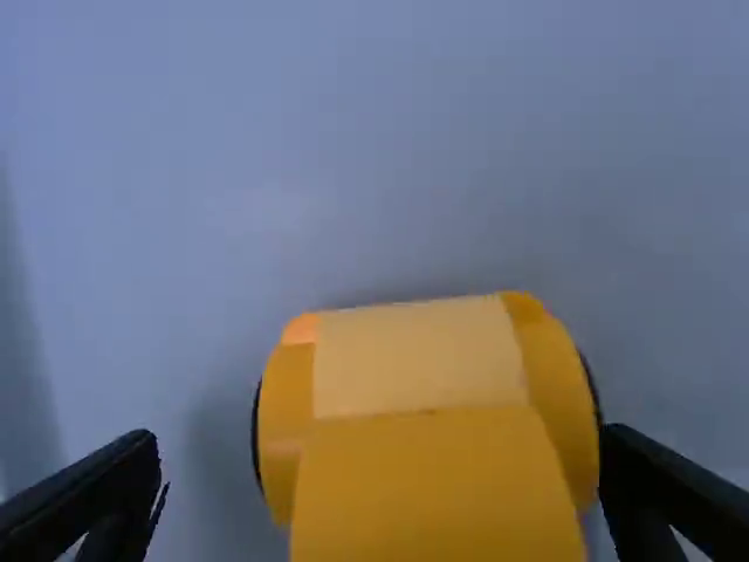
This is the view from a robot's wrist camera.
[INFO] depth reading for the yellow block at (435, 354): 8 cm
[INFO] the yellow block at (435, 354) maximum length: 3 cm
